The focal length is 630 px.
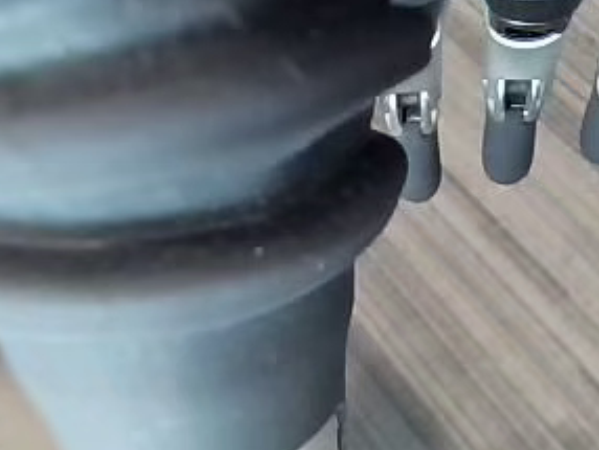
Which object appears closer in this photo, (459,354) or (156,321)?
(156,321)

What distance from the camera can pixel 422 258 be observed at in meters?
0.641

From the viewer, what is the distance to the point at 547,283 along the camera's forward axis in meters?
0.561

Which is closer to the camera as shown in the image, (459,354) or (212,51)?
(212,51)

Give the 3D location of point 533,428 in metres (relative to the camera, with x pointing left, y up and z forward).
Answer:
(-0.215, -0.189, 0.556)

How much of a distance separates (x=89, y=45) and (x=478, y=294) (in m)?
0.588

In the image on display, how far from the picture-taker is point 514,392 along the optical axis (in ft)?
1.869

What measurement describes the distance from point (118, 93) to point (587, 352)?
56.7 centimetres

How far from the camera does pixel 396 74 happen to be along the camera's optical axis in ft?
0.218

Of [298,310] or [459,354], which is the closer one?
[298,310]

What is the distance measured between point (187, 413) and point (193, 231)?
18mm

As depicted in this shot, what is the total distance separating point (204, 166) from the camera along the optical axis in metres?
0.054

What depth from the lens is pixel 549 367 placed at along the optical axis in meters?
0.552

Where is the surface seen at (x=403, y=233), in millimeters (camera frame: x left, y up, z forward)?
(-109, -9, 655)

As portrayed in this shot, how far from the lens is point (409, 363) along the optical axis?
63.8 centimetres

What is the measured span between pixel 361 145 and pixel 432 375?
1.942 feet

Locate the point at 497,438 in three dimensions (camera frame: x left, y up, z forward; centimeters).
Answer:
(-18.7, -20.3, 57.5)

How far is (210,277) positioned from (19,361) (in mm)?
23

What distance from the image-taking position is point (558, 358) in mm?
549

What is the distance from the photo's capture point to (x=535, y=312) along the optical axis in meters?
0.565

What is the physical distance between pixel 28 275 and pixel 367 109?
0.035 meters
